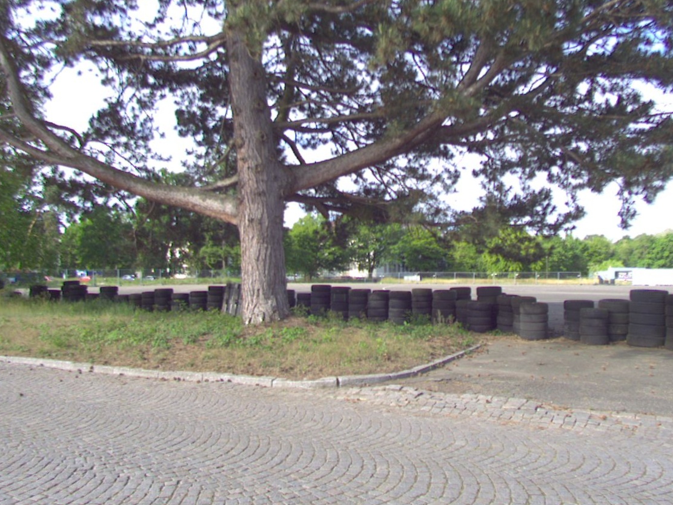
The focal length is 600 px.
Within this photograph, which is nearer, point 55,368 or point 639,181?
point 639,181

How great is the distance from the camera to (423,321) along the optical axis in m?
14.8

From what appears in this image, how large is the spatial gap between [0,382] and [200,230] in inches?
416

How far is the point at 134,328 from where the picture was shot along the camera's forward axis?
13912 mm

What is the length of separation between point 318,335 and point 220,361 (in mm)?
1963

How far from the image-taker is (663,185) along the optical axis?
323 inches

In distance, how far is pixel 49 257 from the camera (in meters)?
22.8

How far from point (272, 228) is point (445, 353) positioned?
4.10 m

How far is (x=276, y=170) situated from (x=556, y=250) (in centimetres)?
761

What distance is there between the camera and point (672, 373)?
334 inches

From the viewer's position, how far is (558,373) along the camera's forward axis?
28.5ft

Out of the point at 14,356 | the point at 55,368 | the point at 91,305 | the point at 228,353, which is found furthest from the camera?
the point at 91,305

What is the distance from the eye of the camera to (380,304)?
17069mm

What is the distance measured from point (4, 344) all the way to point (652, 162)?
39.8 feet

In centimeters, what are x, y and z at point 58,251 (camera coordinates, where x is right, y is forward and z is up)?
(-1038, 2291, 4)

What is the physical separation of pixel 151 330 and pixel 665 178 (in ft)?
33.0

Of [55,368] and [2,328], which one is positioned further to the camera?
[2,328]

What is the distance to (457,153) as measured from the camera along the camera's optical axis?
57.2 feet

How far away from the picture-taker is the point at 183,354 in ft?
32.4

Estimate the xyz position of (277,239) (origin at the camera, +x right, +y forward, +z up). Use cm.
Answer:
(-115, 1196, 25)

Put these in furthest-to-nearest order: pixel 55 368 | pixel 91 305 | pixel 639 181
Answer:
pixel 91 305 > pixel 55 368 > pixel 639 181

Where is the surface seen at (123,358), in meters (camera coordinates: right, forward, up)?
(-3.53, 10.10, -1.71)

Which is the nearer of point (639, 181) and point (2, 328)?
point (639, 181)
